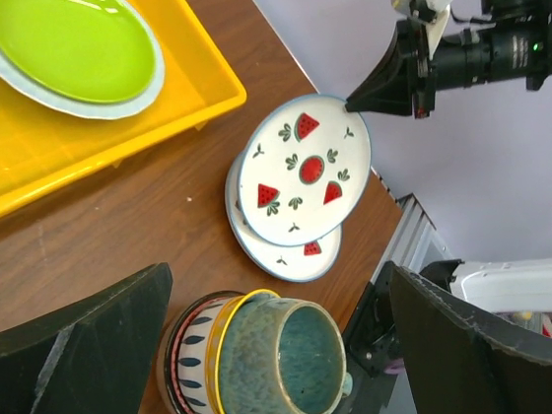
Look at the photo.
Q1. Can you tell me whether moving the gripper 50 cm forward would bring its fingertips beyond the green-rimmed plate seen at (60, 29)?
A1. yes

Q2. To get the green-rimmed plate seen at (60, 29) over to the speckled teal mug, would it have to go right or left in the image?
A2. right

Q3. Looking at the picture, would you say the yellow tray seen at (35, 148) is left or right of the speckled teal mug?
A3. left

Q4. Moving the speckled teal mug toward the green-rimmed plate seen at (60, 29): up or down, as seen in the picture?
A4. up

